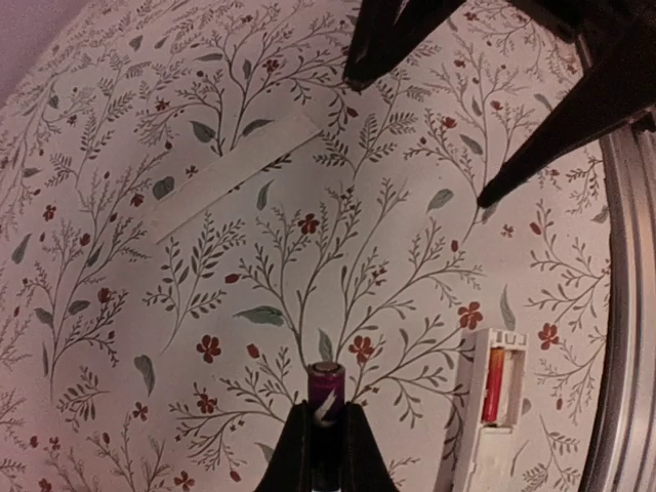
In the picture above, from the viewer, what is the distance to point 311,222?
23.4 centimetres

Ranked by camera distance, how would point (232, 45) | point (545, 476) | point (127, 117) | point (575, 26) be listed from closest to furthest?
1. point (575, 26)
2. point (545, 476)
3. point (127, 117)
4. point (232, 45)

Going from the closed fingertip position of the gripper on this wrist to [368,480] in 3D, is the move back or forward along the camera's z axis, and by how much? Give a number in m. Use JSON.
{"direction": "back", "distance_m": 0.036}

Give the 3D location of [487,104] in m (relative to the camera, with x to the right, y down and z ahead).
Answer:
(0.143, -0.120, 0.269)

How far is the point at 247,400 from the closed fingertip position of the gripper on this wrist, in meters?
0.122

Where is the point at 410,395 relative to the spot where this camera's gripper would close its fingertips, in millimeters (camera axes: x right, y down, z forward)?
(52, 42, 101)

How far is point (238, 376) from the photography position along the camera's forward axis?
0.201 m

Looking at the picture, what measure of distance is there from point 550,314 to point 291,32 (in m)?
0.337

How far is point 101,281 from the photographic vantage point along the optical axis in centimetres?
22.3

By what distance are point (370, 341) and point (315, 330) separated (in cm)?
3.5

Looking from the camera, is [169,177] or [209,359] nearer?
[209,359]

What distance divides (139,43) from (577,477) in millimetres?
575

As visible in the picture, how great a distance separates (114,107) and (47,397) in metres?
0.267

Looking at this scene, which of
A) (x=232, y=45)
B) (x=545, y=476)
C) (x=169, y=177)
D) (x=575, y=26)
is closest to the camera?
(x=575, y=26)

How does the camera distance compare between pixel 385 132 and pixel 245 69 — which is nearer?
pixel 385 132

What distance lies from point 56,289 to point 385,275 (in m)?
0.253

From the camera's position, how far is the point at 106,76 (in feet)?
0.988

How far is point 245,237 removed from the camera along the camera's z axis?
9.13 inches

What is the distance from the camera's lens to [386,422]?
0.620ft

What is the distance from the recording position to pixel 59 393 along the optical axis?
0.194 m

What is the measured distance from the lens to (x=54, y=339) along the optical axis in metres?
0.208

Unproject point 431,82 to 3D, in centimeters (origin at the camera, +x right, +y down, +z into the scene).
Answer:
(9.4, -14.0, 27.8)

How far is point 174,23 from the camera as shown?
0.326 m

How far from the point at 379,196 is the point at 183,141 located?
0.162m

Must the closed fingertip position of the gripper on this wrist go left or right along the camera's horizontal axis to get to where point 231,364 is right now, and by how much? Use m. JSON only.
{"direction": "left", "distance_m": 0.059}

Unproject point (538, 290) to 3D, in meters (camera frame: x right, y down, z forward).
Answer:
(0.150, 0.035, 0.213)

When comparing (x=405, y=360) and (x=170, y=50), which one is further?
(x=170, y=50)
